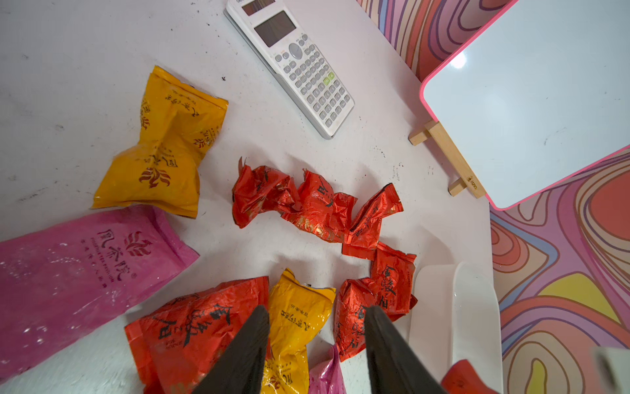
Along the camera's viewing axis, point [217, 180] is 0.20 metres out.
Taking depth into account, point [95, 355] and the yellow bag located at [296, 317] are 0.13 metres apart.
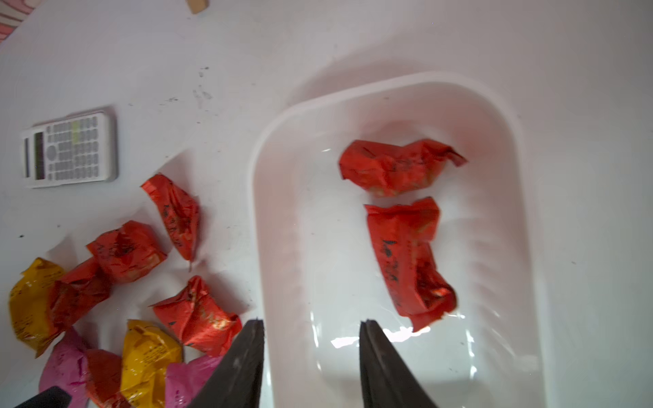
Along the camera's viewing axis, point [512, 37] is 0.18 metres out.
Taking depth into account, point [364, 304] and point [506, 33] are 0.24 metres apart.
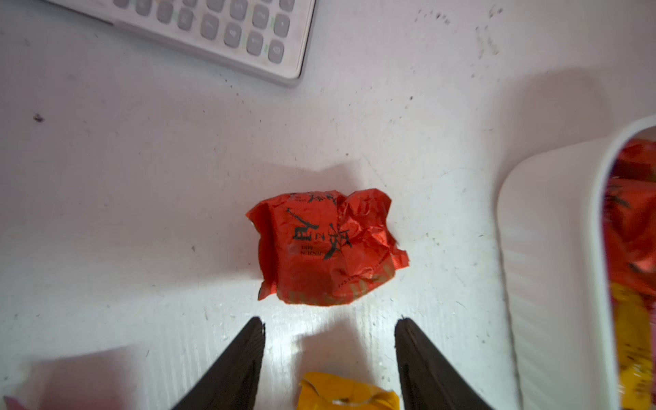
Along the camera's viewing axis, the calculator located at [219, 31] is 0.12 metres out.
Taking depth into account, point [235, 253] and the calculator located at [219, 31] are 0.11 metres apart.
